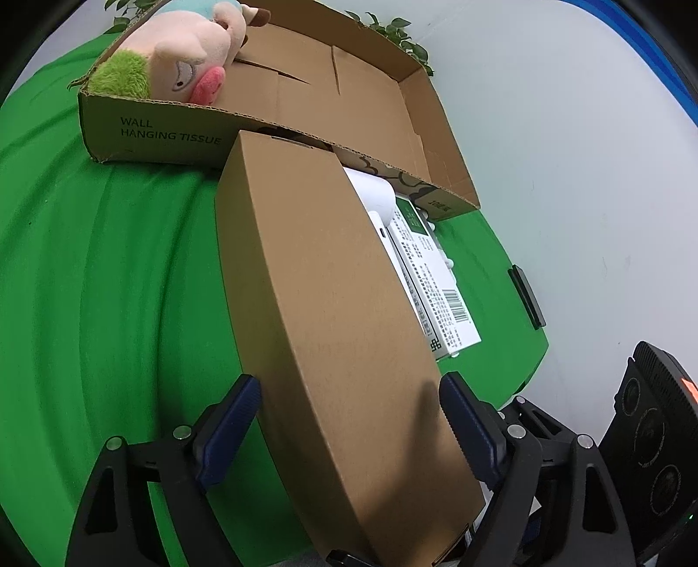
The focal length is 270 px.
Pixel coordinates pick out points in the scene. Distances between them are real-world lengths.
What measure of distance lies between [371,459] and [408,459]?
0.065ft

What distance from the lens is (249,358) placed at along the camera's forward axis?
0.131 meters

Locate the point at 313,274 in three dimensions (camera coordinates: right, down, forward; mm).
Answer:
(-16, -13, 124)

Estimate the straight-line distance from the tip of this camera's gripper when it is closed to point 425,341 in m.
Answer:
0.047

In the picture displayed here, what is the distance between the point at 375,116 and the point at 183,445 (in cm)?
44.3

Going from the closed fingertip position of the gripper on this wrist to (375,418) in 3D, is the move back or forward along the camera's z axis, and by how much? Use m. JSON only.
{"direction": "back", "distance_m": 0.027}

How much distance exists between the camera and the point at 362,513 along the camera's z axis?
0.079 m

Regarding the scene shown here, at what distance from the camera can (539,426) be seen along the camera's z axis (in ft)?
0.371

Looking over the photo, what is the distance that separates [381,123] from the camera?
34.7 cm

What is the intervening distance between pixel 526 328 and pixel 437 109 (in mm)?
473

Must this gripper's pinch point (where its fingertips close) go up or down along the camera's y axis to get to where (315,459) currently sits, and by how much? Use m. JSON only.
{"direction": "down", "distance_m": 0.028}

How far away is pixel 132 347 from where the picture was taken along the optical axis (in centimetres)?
10.4

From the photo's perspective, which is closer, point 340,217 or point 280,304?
point 280,304

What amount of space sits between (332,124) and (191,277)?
25.9 centimetres

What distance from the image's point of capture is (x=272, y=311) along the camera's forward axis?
111mm

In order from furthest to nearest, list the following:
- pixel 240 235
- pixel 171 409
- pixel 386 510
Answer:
pixel 240 235
pixel 171 409
pixel 386 510

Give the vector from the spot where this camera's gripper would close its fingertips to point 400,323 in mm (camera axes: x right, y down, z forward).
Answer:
(28, -24, 9)

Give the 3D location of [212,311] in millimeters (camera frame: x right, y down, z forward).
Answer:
(-80, 5, 143)

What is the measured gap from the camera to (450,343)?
20.4 centimetres

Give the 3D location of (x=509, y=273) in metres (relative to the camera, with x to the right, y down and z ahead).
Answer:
(0.399, -0.072, 0.579)

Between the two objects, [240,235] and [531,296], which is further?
[531,296]

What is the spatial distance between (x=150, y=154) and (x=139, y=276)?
108 millimetres

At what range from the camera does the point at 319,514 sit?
0.311 ft

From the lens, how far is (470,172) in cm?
74.1

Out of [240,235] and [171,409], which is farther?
[240,235]

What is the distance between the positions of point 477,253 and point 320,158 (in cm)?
40.2

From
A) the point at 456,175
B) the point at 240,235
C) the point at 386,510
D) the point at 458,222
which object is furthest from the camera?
the point at 458,222
